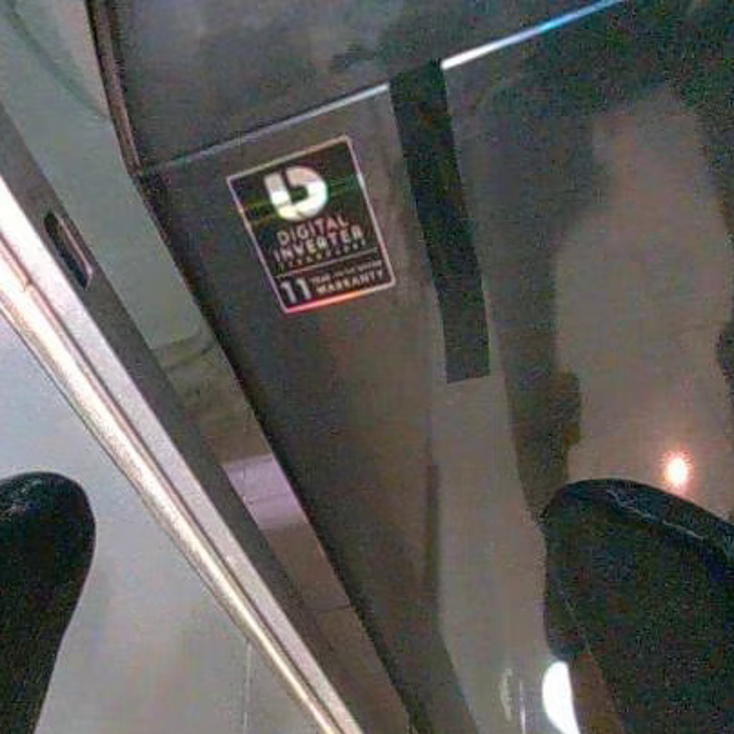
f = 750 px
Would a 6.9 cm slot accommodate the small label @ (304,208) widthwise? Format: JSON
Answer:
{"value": true}
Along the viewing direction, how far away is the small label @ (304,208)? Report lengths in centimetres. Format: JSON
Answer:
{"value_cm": 27.8}
